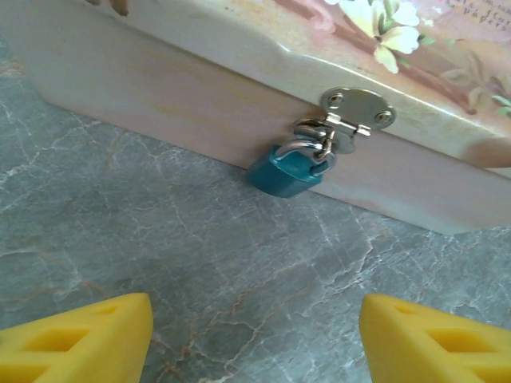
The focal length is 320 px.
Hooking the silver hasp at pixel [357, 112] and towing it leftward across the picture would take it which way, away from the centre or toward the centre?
toward the centre

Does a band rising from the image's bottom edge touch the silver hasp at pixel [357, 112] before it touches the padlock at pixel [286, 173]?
no

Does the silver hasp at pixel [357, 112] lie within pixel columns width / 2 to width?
yes

